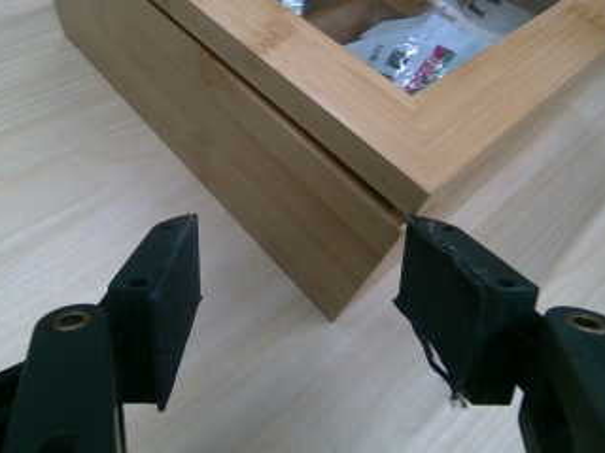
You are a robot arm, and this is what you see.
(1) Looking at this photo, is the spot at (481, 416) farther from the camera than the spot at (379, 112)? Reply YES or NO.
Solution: YES
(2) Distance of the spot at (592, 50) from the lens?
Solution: 14.6 centimetres
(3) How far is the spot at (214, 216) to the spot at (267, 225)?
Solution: 3.4 centimetres
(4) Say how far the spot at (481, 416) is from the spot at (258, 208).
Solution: 11.8 centimetres
